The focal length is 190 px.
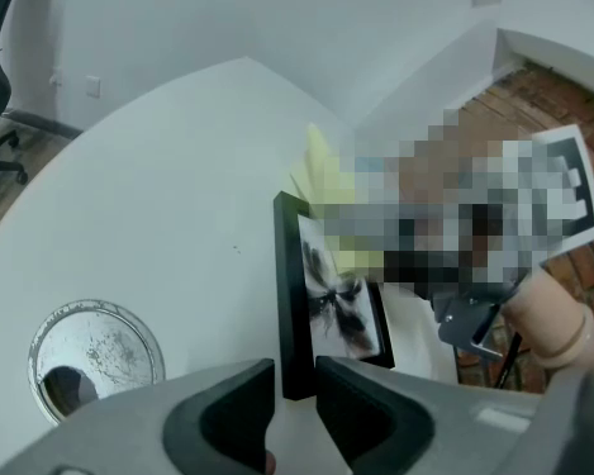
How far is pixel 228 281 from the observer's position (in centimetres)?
10.6

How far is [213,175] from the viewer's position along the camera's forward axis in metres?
0.141

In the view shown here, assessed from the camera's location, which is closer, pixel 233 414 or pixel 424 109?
pixel 233 414

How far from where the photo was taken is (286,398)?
0.083 meters

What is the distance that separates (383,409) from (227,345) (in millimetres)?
78

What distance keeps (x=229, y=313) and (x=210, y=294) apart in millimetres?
15

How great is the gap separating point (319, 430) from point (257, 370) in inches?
2.42

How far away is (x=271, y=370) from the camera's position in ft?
0.297

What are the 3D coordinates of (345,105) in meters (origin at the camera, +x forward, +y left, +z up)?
(0.587, -0.159, 0.449)

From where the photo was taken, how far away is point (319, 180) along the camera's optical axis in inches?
6.55

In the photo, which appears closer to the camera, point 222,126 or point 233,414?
point 233,414

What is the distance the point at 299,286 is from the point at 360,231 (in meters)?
0.062

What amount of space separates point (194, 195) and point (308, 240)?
9.1 cm

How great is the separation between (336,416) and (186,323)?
9.1cm

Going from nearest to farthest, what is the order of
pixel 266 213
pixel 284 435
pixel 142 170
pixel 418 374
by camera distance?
pixel 284 435, pixel 142 170, pixel 266 213, pixel 418 374

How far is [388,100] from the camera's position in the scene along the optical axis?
55.5cm

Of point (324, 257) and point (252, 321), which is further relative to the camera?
point (324, 257)

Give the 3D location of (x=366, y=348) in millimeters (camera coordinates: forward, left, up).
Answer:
(131, -57, -88)

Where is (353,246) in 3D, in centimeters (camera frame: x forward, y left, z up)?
(14.9, -4.5, -0.6)

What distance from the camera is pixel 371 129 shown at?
25.03 inches

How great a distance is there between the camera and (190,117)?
0.162 metres

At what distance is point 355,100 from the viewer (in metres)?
0.573

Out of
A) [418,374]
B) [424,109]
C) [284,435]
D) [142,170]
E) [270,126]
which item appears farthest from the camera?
[424,109]
